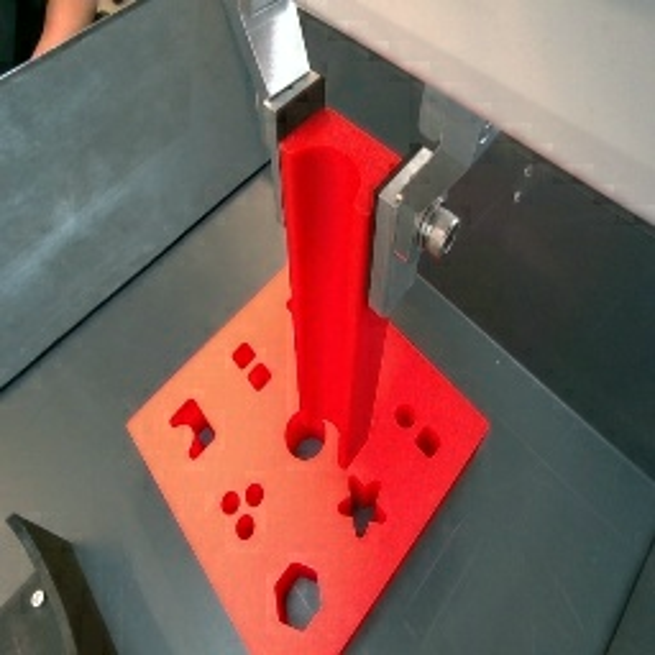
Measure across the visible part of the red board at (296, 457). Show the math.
Physical size ≈ 24.0 cm
Endpoints: (179, 526), (440, 374)
Apparent size = √((440 − 179)² + (526 − 374)²) = 302 px
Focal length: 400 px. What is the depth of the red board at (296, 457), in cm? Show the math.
Depth = focal length × physical size / apparent size = 400 × 24.0 / 302 = 31.8 cm
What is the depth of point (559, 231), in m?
0.328
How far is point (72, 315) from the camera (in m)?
0.461
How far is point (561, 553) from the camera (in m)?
0.335
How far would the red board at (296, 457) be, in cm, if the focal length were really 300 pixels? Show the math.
Depth = focal length × physical size / apparent size = 300 × 24.0 / 302 = 23.8 cm
